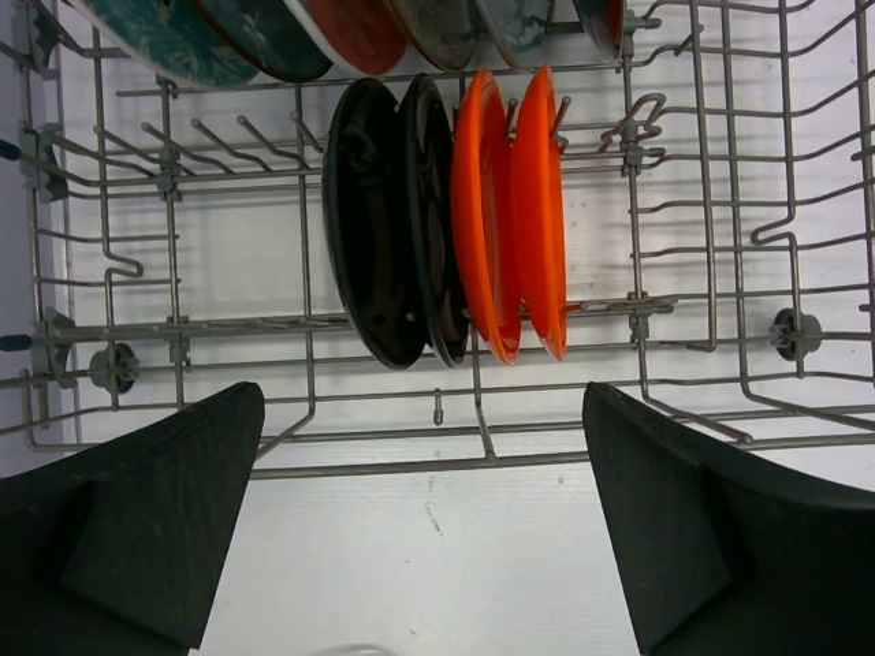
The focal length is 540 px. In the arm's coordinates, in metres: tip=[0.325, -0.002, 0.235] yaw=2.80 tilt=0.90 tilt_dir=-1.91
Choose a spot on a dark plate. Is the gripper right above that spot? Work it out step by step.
Dark plate: at (365, 212)
Where the gripper would land: (438, 361)
Offset right in the picture: about -0.027 m
Offset up in the picture: about 0.069 m
Picture right, in the arm's axes = (cos(yaw), sin(yaw)) = (cos(2.80), sin(2.80)) = (-0.942, 0.335)
Picture up, in the arm's axes = (-sin(yaw), cos(yaw)) = (-0.335, -0.942)
Move = offset right * picture right + offset up * picture up = -0.027 * (-0.942, 0.335) + 0.069 * (-0.335, -0.942) = (0.002, -0.074) m
New position = tip + move = (0.325, -0.002) + (0.002, -0.074) = (0.327, -0.076) m
Distance to move = sqrt(0.002^2 + (-0.074)^2) = 0.074 m
Lined up (within 0.02 m)? 0.074 >= 0.02, so no
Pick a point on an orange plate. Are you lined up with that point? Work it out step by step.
Orange plate: at (481, 156)
Where the gripper would land: (438, 361)
Offset right in the picture: about 0.022 m
Offset up in the picture: about 0.093 m
Picture right, in the arm's axes = (cos(yaw), sin(yaw)) = (cos(2.80), sin(2.80)) = (-0.942, 0.335)
Picture up, in the arm's axes = (-sin(yaw), cos(yaw)) = (-0.335, -0.942)
Move = offset right * picture right + offset up * picture up = 0.022 * (-0.942, 0.335) + 0.093 * (-0.335, -0.942) = (-0.052, -0.080) m
New position = tip + move = (0.325, -0.002) + (-0.052, -0.080) = (0.273, -0.082) m
Distance to move = sqrt((-0.052)^2 + (-0.080)^2) = 0.095 m
Lined up (within 0.02 m)? 0.095 >= 0.02, so no
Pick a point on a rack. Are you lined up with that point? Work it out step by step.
Rack: at (728, 178)
Where the gripper would land: (438, 361)
Offset right in the picture: about 0.207 m
Offset up in the picture: about 0.128 m
Picture right, in the arm's axes = (cos(yaw), sin(yaw)) = (cos(2.80), sin(2.80)) = (-0.942, 0.335)
Picture up, in the arm's axes = (-sin(yaw), cos(yaw)) = (-0.335, -0.942)
Move = offset right * picture right + offset up * picture up = 0.207 * (-0.942, 0.335) + 0.128 * (-0.335, -0.942) = (-0.238, -0.051) m
New position = tip + move = (0.325, -0.002) + (-0.238, -0.051) = (0.087, -0.053) m
Distance to move = sqrt((-0.238)^2 + (-0.051)^2) = 0.243 m
Lined up (within 0.02 m)? 0.243 >= 0.02, so no
